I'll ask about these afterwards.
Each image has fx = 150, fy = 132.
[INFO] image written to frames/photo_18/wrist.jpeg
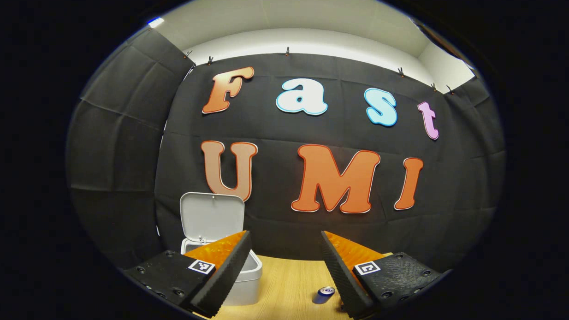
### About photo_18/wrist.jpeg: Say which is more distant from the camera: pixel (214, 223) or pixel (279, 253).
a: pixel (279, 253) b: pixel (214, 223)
a: pixel (279, 253)

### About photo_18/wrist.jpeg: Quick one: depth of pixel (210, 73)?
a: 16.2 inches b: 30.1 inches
b: 30.1 inches

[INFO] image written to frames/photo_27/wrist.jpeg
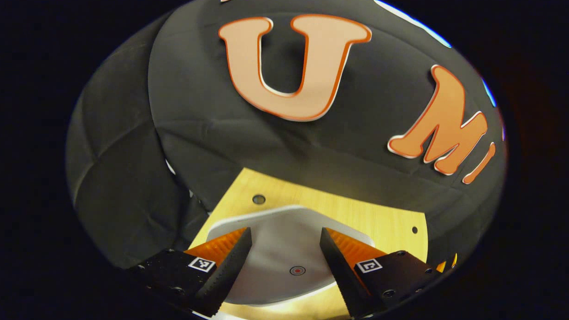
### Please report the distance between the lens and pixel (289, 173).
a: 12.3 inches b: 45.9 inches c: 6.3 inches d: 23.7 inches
d: 23.7 inches

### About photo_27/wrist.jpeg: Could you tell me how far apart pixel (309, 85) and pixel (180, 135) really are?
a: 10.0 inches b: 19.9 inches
b: 19.9 inches

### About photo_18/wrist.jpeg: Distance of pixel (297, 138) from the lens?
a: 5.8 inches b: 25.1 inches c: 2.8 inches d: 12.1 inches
b: 25.1 inches

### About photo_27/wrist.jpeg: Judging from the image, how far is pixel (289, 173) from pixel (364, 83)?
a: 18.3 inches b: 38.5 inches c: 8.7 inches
a: 18.3 inches

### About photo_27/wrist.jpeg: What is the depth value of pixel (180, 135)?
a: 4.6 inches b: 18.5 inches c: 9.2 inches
b: 18.5 inches

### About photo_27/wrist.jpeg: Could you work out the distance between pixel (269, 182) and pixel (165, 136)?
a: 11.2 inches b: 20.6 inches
b: 20.6 inches

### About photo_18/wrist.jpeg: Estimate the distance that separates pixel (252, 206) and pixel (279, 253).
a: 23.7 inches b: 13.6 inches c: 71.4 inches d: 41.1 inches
b: 13.6 inches

